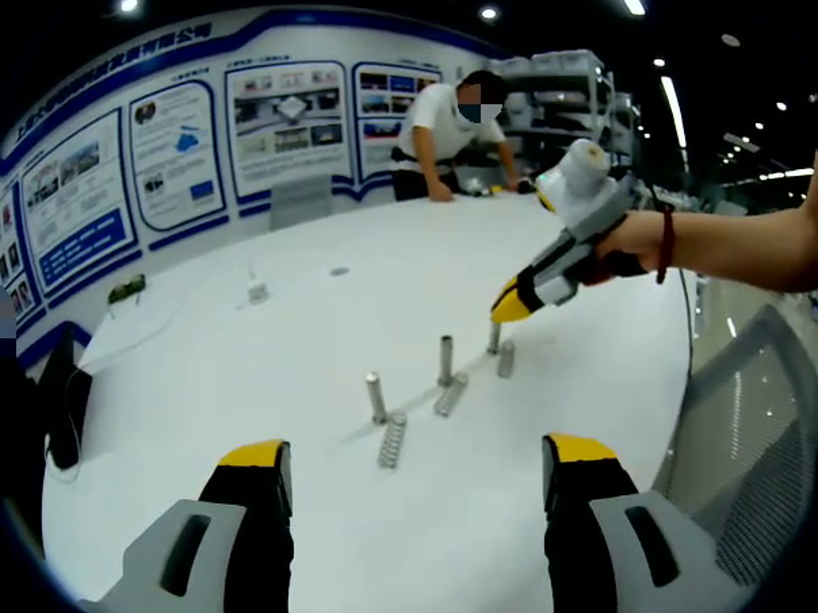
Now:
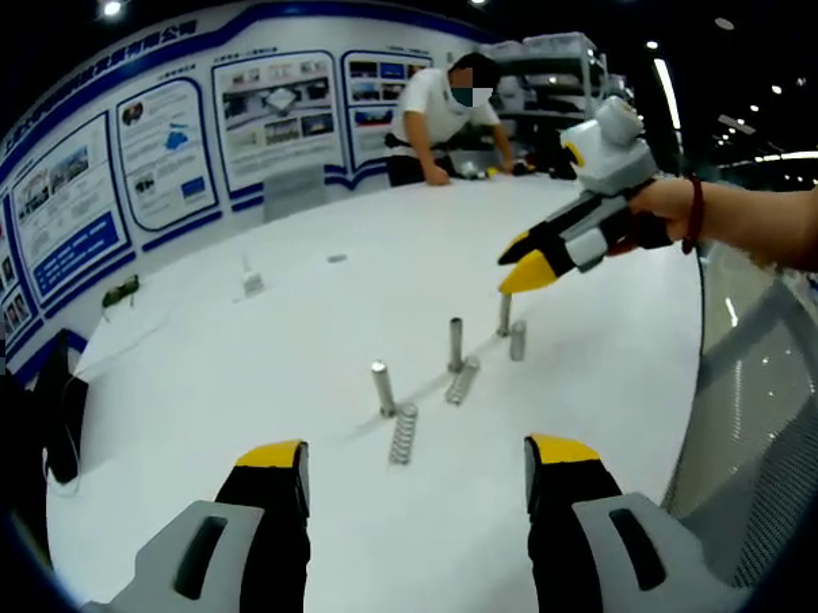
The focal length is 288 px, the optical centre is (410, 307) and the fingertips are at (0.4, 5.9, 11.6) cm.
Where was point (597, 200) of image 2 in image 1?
[571, 243]
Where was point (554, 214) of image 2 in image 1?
[538, 257]
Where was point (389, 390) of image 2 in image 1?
[381, 399]
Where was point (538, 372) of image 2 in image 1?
[525, 388]
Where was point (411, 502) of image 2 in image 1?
[397, 503]
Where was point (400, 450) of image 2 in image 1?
[389, 455]
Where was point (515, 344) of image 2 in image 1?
[503, 362]
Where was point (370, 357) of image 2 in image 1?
[365, 368]
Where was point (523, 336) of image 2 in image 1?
[512, 354]
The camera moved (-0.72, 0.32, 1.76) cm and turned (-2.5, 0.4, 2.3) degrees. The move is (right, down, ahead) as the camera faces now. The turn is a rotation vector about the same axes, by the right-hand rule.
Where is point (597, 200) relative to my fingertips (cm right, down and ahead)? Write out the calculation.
Same point in image 1: (571, 243)
Lens distortion: too large to triangulate
Depth ≈ 20.9 cm
Right of the camera ≈ 17.1 cm
Down from the camera ≈ -9.7 cm
Offset = (right, down, depth) - fingertips = (17.1, -9.7, 20.9) - (0.4, 5.9, 11.6) = (16.7, -15.6, 9.3) cm
If I closed now, would that point be between the fingertips? no
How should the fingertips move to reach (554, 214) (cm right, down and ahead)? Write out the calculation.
Same point in image 1: (538, 257)
Lens distortion: too large to triangulate
Depth ≈ 26.2 cm
Right of the camera ≈ 15.0 cm
Down from the camera ≈ -9.7 cm
Offset = (right, down, depth) - fingertips = (15.0, -9.7, 26.2) - (0.4, 5.9, 11.6) = (14.6, -15.6, 14.6) cm
If I closed now, would that point be between the fingertips? no
